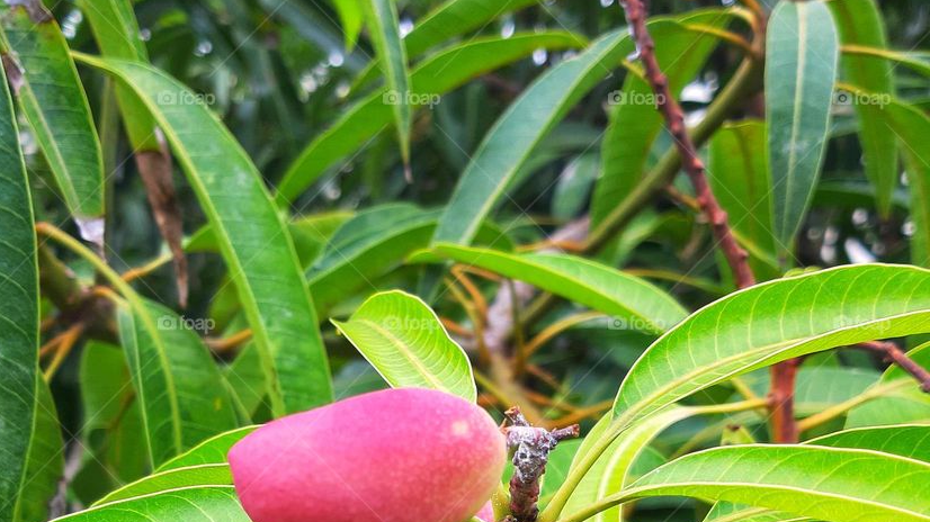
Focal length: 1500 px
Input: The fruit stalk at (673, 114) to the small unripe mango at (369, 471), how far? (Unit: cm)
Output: Best guess: 25.4 centimeters.
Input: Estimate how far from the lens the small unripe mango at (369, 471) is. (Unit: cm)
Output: Depth: 36.5 centimeters.
